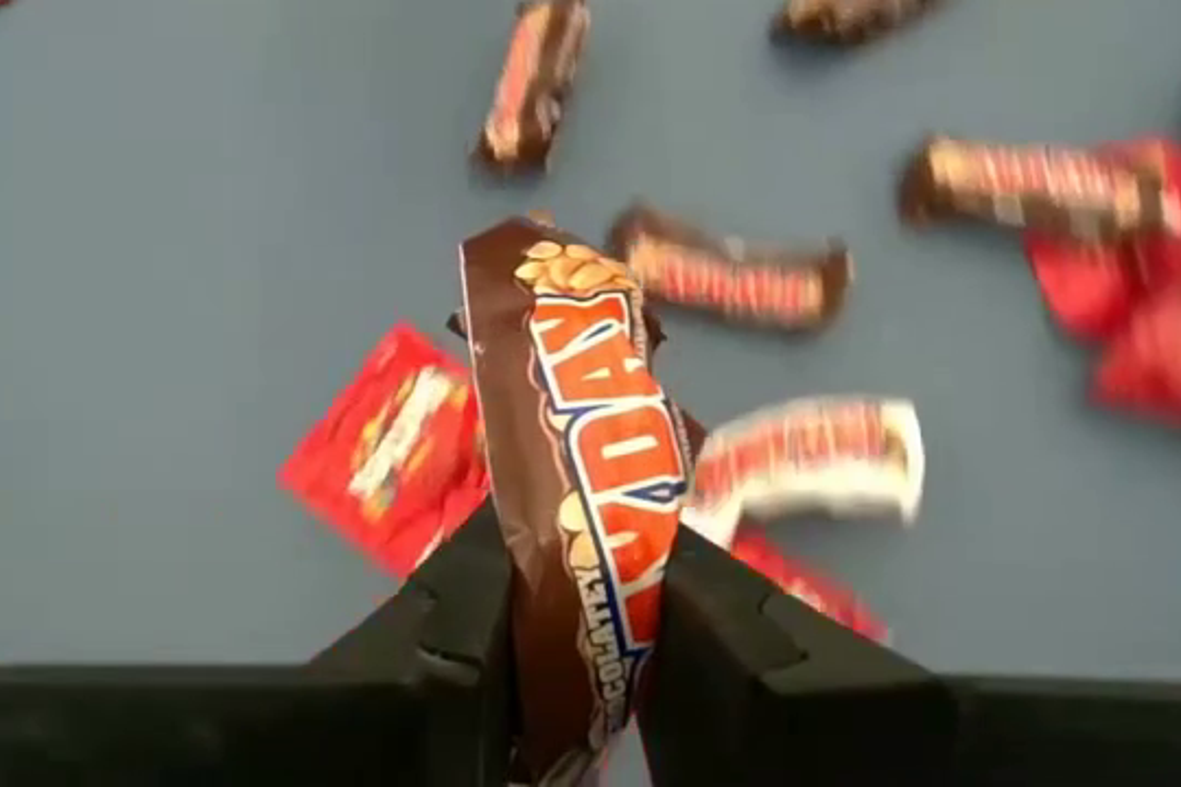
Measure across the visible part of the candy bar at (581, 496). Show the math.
Real size ~ 2.2 cm
Edge pixels: (497, 507), (686, 484)
Size in the image = sqrt((686 - 497)**2 + (507 - 484)**2) = 190 px
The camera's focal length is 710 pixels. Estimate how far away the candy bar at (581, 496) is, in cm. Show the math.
Distance = focal length * real size / size in the image = 710 * 2.2 / 190 = 8.2 cm
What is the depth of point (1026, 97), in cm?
31.0
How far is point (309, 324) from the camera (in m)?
0.318
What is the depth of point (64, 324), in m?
0.335
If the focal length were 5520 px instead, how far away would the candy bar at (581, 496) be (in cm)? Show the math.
Distance = focal length * real size / size in the image = 5520 * 2.2 / 190 = 63.9 cm
